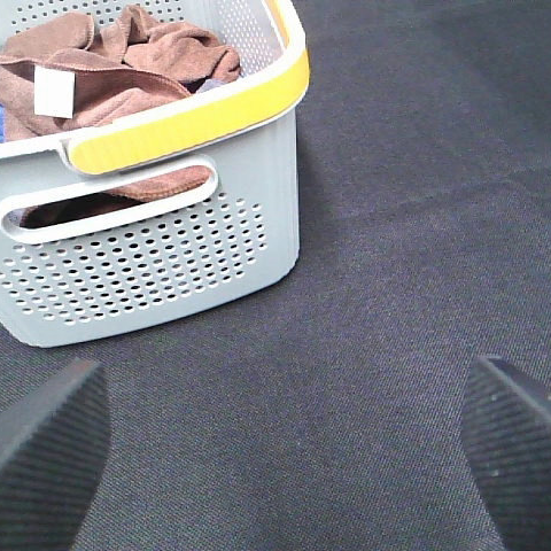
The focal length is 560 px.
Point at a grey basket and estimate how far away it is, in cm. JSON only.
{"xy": [148, 265], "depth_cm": 37.2}
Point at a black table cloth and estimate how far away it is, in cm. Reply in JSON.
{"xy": [436, 229], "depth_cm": 47.5}
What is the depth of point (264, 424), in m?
0.376
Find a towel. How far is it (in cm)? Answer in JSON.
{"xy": [115, 56], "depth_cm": 58.4}
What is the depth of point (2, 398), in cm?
40.2
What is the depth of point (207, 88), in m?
0.532
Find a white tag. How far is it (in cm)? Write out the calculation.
Pixel: (54, 91)
Endpoints: (52, 117), (55, 68)
Span in the image = √((55 - 52)² + (117 - 68)²) = 49 px
Physical span ≈ 3.4 cm
Depth = focal length · physical span / span in the image = 560 · 3.4 / 49 = 38.9 cm
